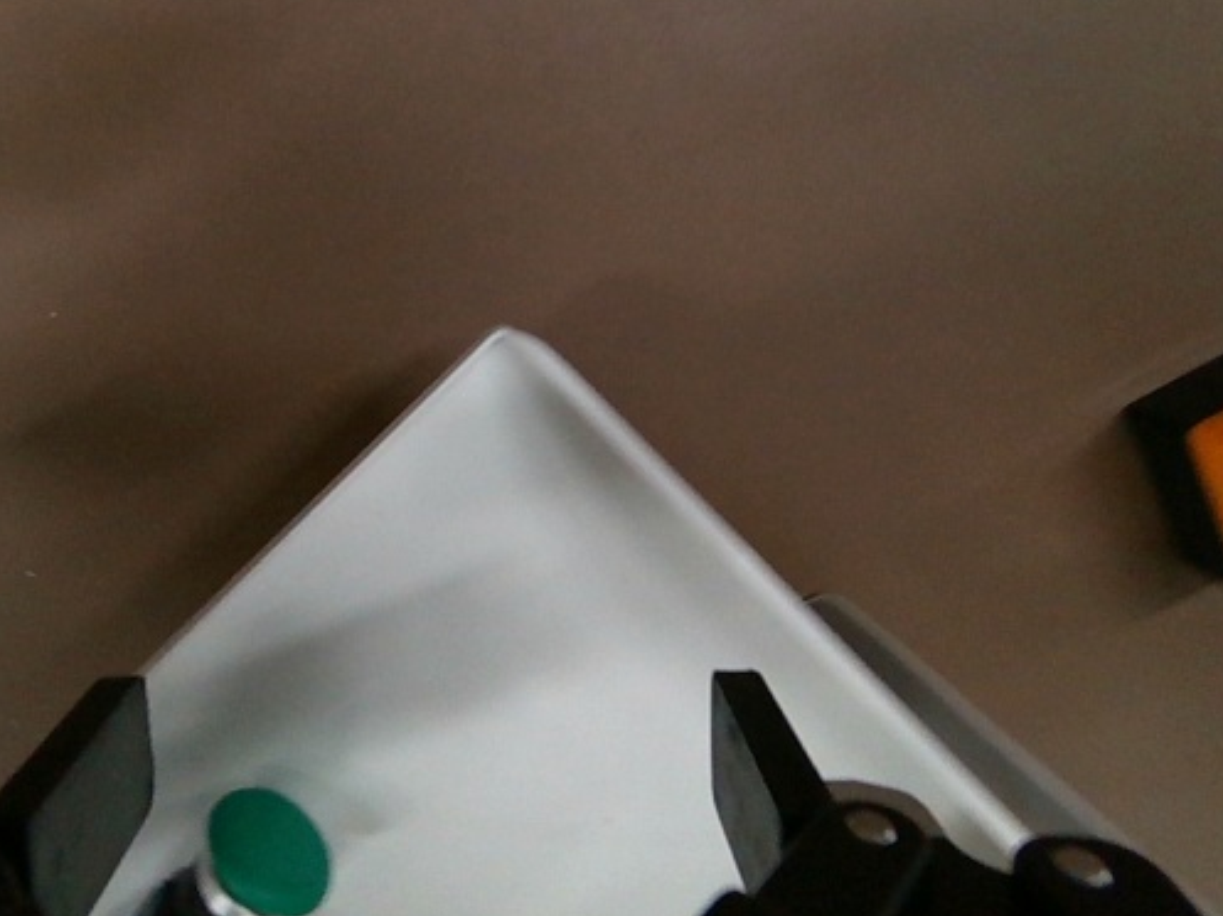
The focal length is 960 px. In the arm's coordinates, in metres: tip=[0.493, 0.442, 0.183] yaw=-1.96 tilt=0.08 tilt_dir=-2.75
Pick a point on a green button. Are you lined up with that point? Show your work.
Green button: at (266, 843)
Where the gripper would land: (428, 419)
Gap right in the picture ≈ -0.051 m
Gap up in the picture ≈ -0.108 m
Picture right, in the arm's axes = (cos(yaw), sin(yaw)) = (cos(-1.96), sin(-1.96)) = (-0.379, -0.925)
Picture up, in the arm's axes = (-sin(yaw), cos(yaw)) = (0.925, -0.379)
Move = gap right × picture right + gap up × picture up = -0.051 × (-0.379, -0.925) + (-0.108) × (0.925, -0.379) = (-0.081, 0.088) m
Goal = tip + move = (0.493, 0.442) + (-0.081, 0.088) = (0.412, 0.530) m
Length of the move = √((-0.081)² + 0.088²) = 0.120 m
Lined up (within 0.02 m)? 0.120 ≥ 0.02, so no
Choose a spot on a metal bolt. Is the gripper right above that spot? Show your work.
Metal bolt: at (1081, 865)
Where the gripper would land: (428, 419)
Gap right in the picture ≈ 0.065 m
Gap up in the picture ≈ 0.019 m (measured parallel to the ground, though from here the point appears below the landing spot)
Picture right, in the arm's axes = (cos(yaw), sin(yaw)) = (cos(-1.96), sin(-1.96)) = (-0.379, -0.925)
Picture up, in the arm's axes = (-sin(yaw), cos(yaw)) = (0.925, -0.379)
Move = gap right × picture right + gap up × picture up = 0.065 × (-0.379, -0.925) + 0.019 × (0.925, -0.379) = (-0.007, -0.067) m
Goal = tip + move = (0.493, 0.442) + (-0.007, -0.067) = (0.486, 0.375) m
Length of the move = √((-0.007)² + (-0.067)²) = 0.067 m
Lined up (within 0.02 m)? 0.067 ≥ 0.02, so no
